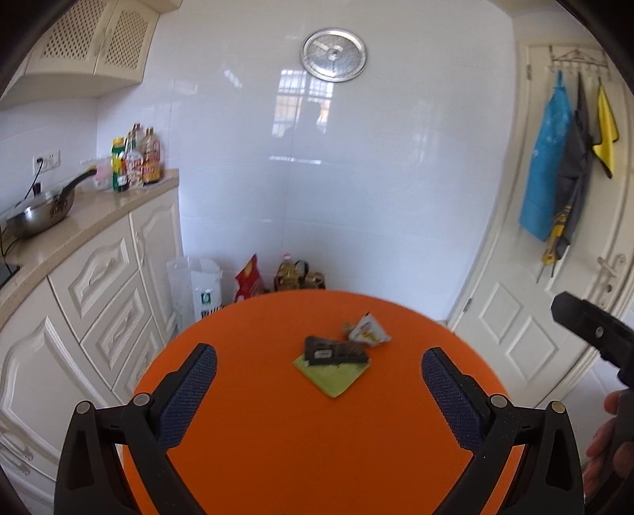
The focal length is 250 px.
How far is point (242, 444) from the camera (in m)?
0.20
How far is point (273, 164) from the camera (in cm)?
114.0
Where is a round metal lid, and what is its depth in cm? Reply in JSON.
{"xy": [334, 54], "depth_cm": 86.5}
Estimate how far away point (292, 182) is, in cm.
118.6
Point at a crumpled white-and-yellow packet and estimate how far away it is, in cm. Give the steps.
Pixel: (369, 331)
Opposite edges: (357, 324), (378, 345)
Apparent size = √((378 − 357)² + (345 − 324)²) = 30 px
Physical size ≈ 4.8 cm
Distance from the camera = focal length × physical size ÷ apparent size = 250 × 4.8 ÷ 30 = 40.0 cm
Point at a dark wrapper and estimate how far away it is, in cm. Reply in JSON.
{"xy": [335, 351], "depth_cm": 34.0}
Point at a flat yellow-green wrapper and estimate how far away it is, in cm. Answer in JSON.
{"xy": [331, 374], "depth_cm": 30.8}
